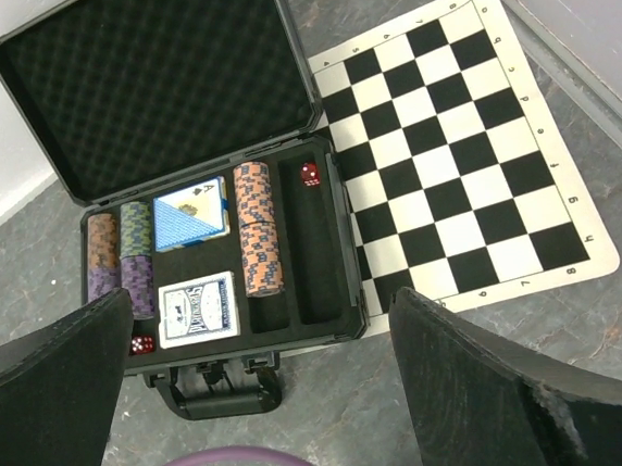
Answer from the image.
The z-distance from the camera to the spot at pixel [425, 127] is 50.9cm.
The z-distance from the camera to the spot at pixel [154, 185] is 54.7cm.
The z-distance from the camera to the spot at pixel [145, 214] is 53.3cm.
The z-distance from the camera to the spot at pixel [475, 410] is 9.3cm.
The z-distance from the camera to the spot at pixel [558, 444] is 6.8cm.
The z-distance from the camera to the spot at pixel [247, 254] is 46.2cm.
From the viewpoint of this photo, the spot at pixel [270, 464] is 47.4cm away.
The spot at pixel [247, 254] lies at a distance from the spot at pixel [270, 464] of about 21.8cm.
